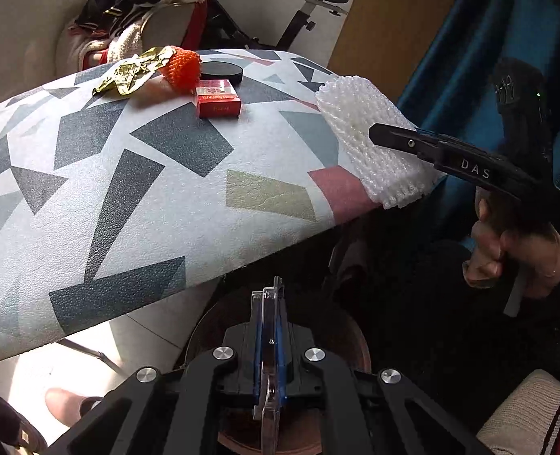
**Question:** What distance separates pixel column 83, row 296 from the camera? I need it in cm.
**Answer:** 13.5 cm.

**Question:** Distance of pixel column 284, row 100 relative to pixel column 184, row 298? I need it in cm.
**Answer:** 54.6 cm.

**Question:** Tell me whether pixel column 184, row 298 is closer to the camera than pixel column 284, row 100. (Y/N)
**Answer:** N.

